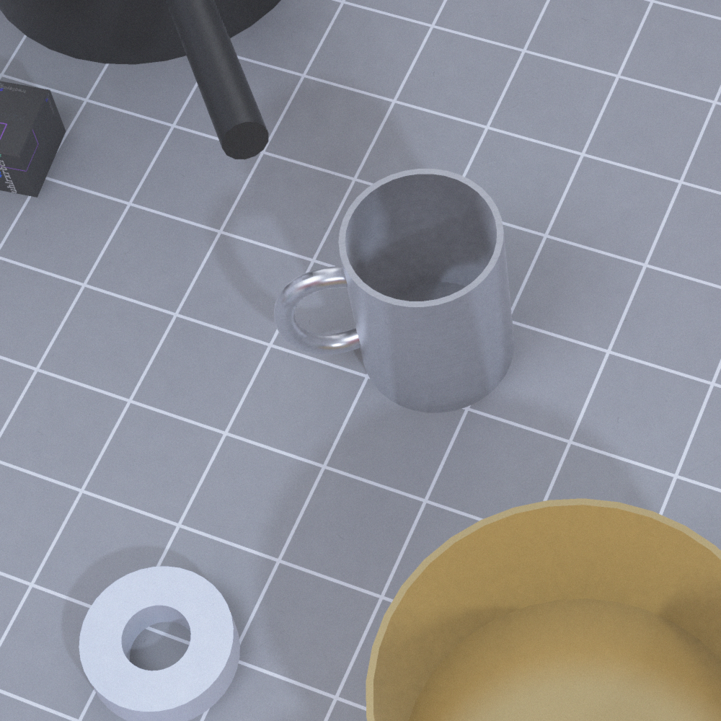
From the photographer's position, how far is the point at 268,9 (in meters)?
1.186

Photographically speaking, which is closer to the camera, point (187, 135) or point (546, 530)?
point (546, 530)

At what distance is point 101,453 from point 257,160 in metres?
0.184

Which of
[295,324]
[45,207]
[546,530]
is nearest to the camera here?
[546,530]

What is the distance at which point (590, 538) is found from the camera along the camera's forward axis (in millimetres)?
939

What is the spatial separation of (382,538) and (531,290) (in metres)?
0.151

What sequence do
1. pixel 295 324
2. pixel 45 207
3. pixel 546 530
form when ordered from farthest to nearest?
pixel 45 207
pixel 295 324
pixel 546 530

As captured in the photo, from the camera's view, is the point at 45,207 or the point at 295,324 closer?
the point at 295,324

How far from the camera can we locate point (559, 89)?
1141 millimetres

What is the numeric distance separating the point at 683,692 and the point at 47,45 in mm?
500

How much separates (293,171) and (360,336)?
13.6 cm

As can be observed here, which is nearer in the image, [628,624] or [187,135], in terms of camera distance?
[628,624]

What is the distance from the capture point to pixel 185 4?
1.031 metres

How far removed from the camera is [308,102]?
115.4 cm

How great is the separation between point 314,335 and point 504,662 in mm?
182

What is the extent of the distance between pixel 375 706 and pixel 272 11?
45.2 cm

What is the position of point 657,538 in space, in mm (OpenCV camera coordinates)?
(125, 75, 920)

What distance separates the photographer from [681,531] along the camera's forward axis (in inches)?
35.55

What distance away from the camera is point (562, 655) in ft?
3.210

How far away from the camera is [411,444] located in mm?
1045

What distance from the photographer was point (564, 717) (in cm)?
96.4

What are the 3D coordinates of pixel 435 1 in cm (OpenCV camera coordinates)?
(4.0, -19.4, 117.9)

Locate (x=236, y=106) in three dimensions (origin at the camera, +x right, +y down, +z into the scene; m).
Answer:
(-0.055, -0.114, 0.978)
